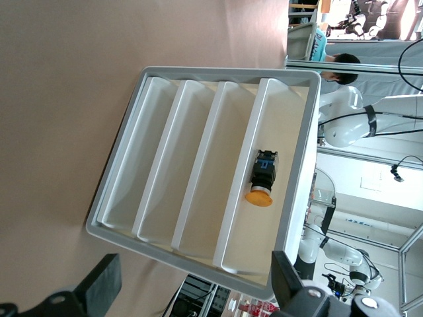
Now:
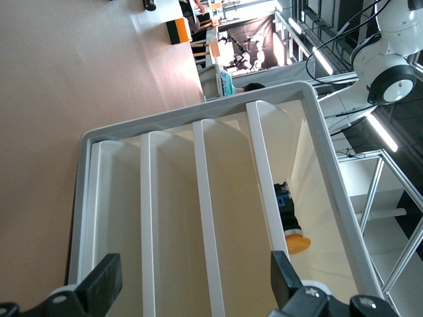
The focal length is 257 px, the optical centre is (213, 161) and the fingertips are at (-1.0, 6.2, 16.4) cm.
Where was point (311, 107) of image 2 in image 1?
[311, 96]
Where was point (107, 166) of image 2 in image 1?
[155, 96]
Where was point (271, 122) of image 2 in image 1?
[280, 99]
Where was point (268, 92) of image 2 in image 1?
[284, 74]
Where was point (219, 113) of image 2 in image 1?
[242, 80]
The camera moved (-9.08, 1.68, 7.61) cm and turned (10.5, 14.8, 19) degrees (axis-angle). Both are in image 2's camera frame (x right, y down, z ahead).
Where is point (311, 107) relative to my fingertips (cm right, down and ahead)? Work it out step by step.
In image 1: (311, 96)
Lens distortion: small
Corrected for the turn = (311, 96) rotated by (-10.5, -14.8, -19) degrees = (223, 131)
Disparity in x = 223 - 311 = -88 px
Pixels from centre = 223 - 213 = 10 px
Depth = (focal length · move right - pixels from centre · move ahead) / disparity = (257 · (-9.08) - 10 · 7.61) / (-88) = (-2333.56 - 76.1) / (-88) = -2409.66 / (-88) = 27.4 cm
Right of the camera = (x - centre x) · depth / focal length = (311 - 213) · 27.4 / 257 = 10.4 cm
Down from the camera = (y - centre y) · depth / focal length = (107 - 161) · 27.4 / 257 = -5.8 cm
Offset = (right, down, depth) - fingertips = (10.4, -5.8, 27.4) - (-1.0, 6.2, 16.4) = (11.4, -12.0, 11.0) cm
Between the fingers? no
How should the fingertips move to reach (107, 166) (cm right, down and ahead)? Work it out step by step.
In image 1: (155, 96)
Lens distortion: small
Corrected for the turn = (155, 96) rotated by (-10.5, -14.8, -19) degrees = (70, 175)
Disparity in x = 70 - 107 = -37 px
Pixels from centre = 70 - 213 = -143 px
Depth = (focal length · move right - pixels from centre · move ahead) / disparity = (257 · (-9.08) - (-143) · 7.61) / (-37) = (-2333.56 - (-1088.23)) / (-37) = -1245.33 / (-37) = 33.7 cm
Right of the camera = (x - centre x) · depth / focal length = (107 - 213) · 33.7 / 257 = -13.9 cm
Down from the camera = (y - centre y) · depth / focal length = (166 - 161) · 33.7 / 257 = 0.7 cm
Offset = (right, down, depth) - fingertips = (-13.9, 0.7, 33.7) - (-1.0, 6.2, 16.4) = (-12.9, -5.5, 17.3) cm
Between the fingers? no
